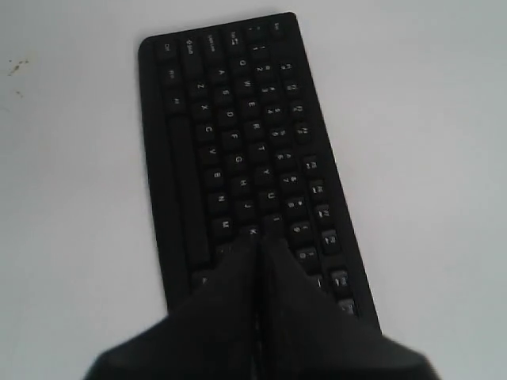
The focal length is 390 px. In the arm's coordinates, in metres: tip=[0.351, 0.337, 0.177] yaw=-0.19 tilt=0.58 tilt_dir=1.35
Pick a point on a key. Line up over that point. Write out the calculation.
Key: at (329, 239)
Going straight down, the gripper lands at: (245, 269)
Error right in the picture: about 0.060 m
Error up in the picture: about 0.023 m
Picture right, in the arm's axes = (cos(yaw), sin(yaw)) = (cos(-0.19), sin(-0.19)) = (0.982, -0.189)
Picture up, in the arm's axes = (-sin(yaw), cos(yaw)) = (0.189, 0.982)
Move = error right * picture right + error up * picture up = 0.060 * (0.982, -0.189) + 0.023 * (0.189, 0.982) = (0.063, 0.011) m
Target = tip + move = (0.351, 0.337) + (0.063, 0.011) = (0.414, 0.348) m
Length of the move = sqrt(0.063^2 + 0.011^2) = 0.064 m
Already lined up (within 0.02 m)? 0.064 >= 0.02, so no
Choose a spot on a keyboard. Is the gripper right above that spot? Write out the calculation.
Keyboard: at (240, 158)
Going straight down, the gripper lands at: (245, 269)
Error right in the picture: about -0.006 m
Error up in the picture: about 0.083 m
Picture right, in the arm's axes = (cos(yaw), sin(yaw)) = (cos(-0.19), sin(-0.19)) = (0.982, -0.189)
Picture up, in the arm's axes = (-sin(yaw), cos(yaw)) = (0.189, 0.982)
Move = error right * picture right + error up * picture up = -0.006 * (0.982, -0.189) + 0.083 * (0.189, 0.982) = (0.010, 0.083) m
Target = tip + move = (0.351, 0.337) + (0.010, 0.083) = (0.361, 0.420) m
Length of the move = sqrt(0.010^2 + 0.083^2) = 0.084 m
Lined up (within 0.02 m)? 0.084 >= 0.02, so no
